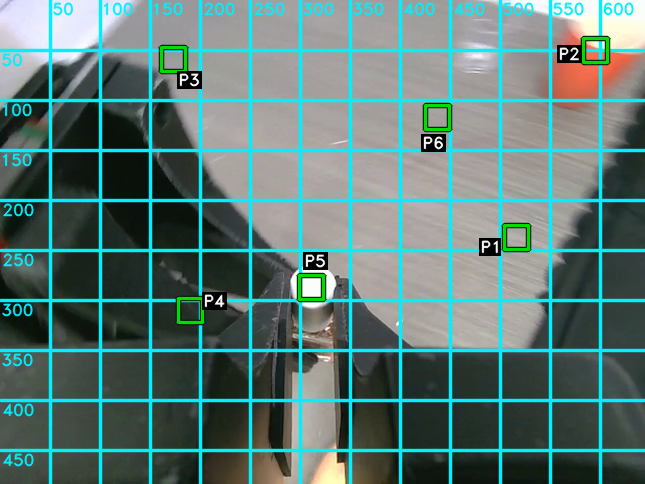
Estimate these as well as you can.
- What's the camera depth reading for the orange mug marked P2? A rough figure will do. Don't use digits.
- forty-two centimetres
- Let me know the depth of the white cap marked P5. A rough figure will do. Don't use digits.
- thirteen centimetres
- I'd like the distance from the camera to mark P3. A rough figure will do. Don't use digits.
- fifty-nine centimetres
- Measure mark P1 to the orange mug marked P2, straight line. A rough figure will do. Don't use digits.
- twenty-one centimetres
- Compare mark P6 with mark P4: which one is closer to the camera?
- mark P4
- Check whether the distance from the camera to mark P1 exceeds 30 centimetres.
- yes
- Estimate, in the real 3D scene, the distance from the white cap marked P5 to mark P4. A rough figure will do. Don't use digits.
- four centimetres
